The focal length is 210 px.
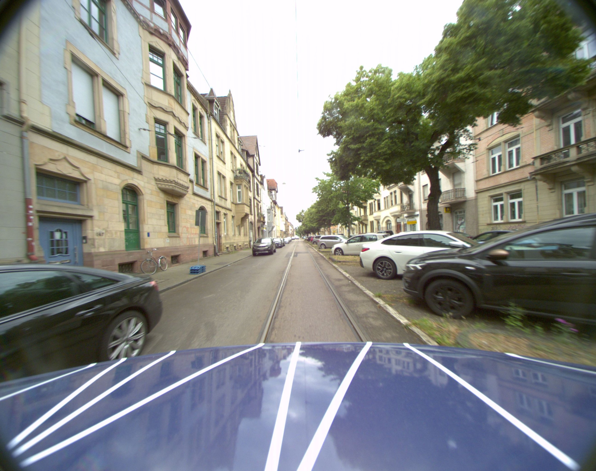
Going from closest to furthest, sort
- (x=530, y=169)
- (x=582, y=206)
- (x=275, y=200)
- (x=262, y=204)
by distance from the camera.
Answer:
(x=582, y=206), (x=530, y=169), (x=262, y=204), (x=275, y=200)

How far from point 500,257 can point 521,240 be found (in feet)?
2.06

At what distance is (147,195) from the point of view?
32.3ft

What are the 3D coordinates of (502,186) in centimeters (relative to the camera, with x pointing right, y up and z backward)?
(1475, 371, -1515)

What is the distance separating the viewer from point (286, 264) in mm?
12229

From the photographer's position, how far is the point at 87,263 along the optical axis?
695 centimetres

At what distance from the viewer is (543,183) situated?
40.1 feet

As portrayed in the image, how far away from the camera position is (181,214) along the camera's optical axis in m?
12.6

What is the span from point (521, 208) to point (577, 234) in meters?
16.8

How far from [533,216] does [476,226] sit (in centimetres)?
409

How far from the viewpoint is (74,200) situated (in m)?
6.87

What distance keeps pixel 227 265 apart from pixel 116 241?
594cm

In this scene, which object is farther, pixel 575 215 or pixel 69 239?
pixel 575 215

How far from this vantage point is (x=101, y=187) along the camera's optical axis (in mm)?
7505

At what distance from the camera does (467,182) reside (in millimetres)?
18135

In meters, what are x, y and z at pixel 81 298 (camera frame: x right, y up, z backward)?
(-2.49, -0.69, -2.39)

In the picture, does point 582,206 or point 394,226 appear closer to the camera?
point 582,206

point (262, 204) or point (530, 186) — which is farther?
point (262, 204)

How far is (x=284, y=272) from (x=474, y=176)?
725 inches

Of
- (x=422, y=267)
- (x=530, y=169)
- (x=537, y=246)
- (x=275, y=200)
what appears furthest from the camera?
(x=275, y=200)

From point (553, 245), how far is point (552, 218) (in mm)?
14964

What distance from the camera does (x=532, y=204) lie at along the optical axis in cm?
1337

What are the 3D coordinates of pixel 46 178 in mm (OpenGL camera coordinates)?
(-7227, 1685, -5989)
